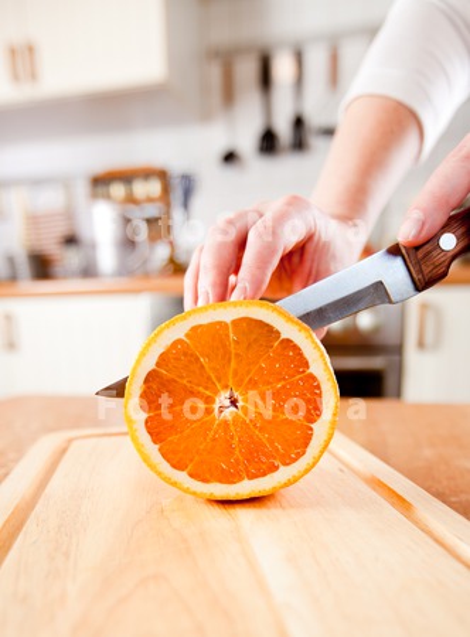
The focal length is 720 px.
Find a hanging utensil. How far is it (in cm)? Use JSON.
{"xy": [230, 109], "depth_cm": 231.4}
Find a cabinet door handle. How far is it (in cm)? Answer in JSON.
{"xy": [428, 326], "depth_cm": 176.5}
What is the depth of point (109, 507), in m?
0.757
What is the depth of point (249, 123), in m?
2.307
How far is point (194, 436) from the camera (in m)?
0.751
